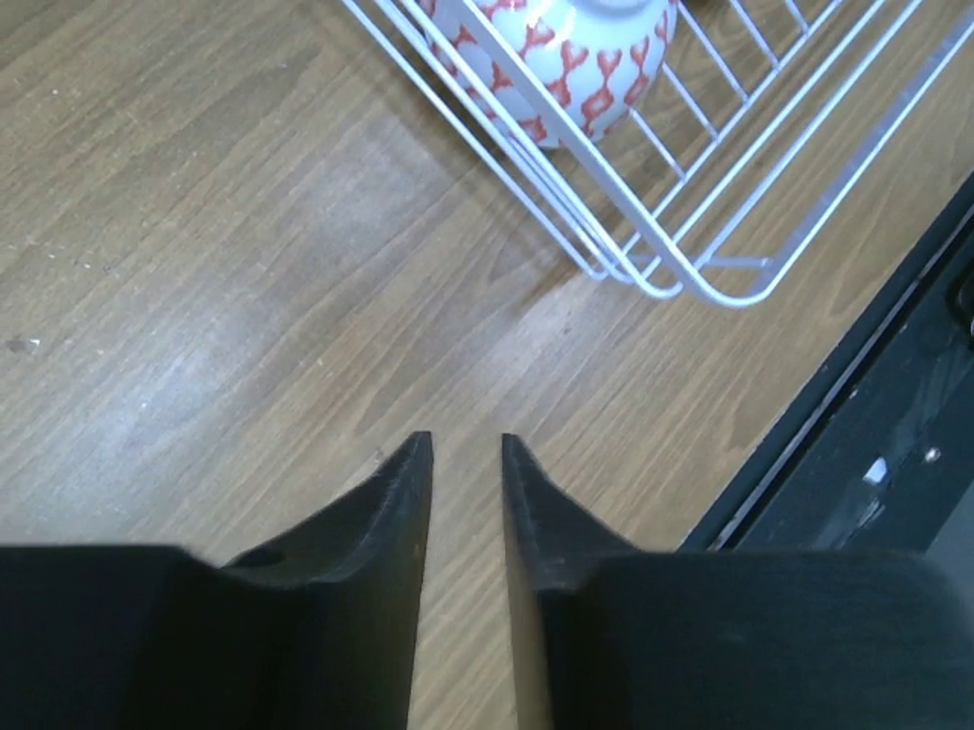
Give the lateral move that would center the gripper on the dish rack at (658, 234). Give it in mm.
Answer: 62 millimeters to the right.
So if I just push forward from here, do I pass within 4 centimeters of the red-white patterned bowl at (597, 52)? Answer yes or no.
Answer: No
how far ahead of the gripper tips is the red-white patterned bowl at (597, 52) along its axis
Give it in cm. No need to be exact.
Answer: I'd say 16 centimeters.
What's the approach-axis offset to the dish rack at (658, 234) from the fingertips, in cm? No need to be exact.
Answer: Looks like 8 centimeters.
